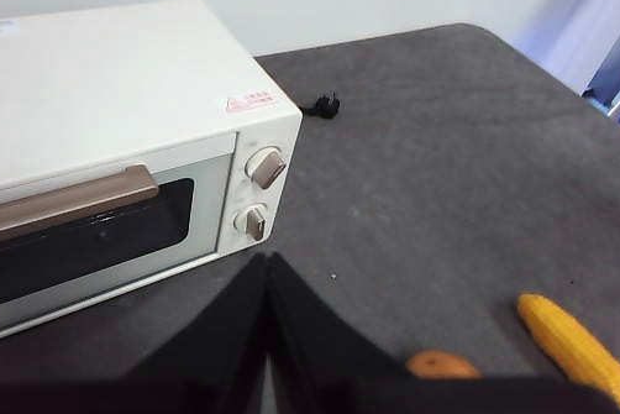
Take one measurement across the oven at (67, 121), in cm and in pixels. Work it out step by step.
Actual size ≈ 26.7 cm
Endpoints: (56, 14), (88, 305)
Size in the image = √((88 − 56)² + (305 − 14)²) = 293 px
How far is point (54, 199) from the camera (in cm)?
38.1
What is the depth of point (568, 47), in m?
1.429
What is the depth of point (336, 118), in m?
0.826
